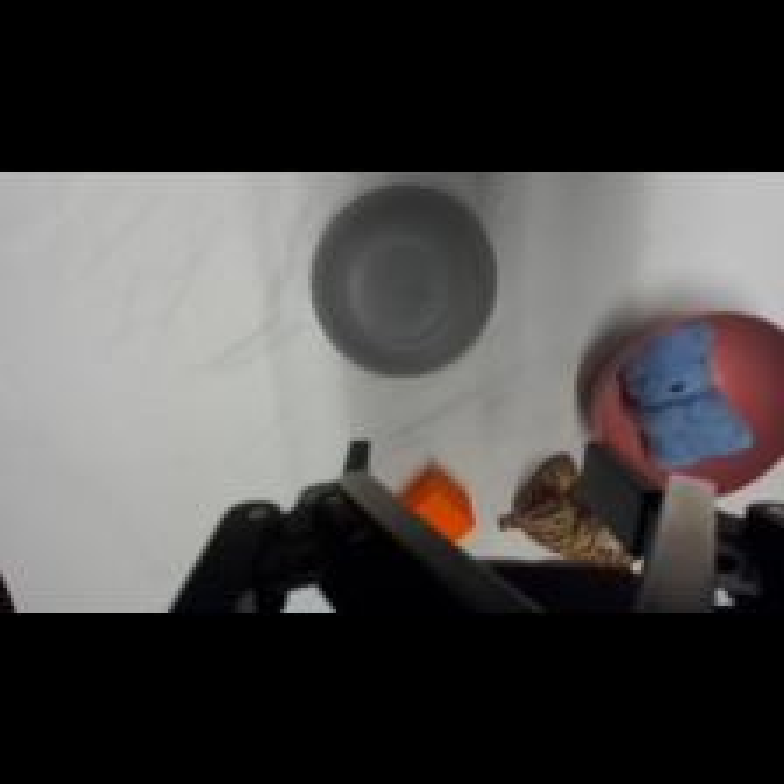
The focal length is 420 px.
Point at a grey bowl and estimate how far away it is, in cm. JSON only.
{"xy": [404, 285], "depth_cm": 34.6}
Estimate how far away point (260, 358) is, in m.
0.427
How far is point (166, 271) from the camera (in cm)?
40.3
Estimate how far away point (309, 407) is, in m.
0.442
